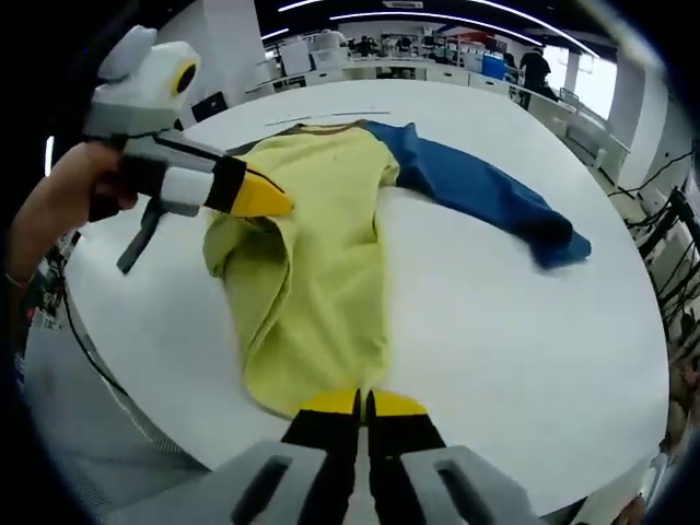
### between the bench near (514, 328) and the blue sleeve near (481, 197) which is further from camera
The blue sleeve is the more distant one.

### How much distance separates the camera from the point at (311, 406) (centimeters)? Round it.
Maybe 9cm.

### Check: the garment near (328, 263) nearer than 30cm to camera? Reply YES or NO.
YES

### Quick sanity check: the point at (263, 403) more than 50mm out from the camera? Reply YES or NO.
YES

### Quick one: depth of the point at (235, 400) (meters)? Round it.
I'd estimate 0.12m.

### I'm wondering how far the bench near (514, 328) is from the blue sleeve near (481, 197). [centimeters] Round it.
Looks like 14cm.

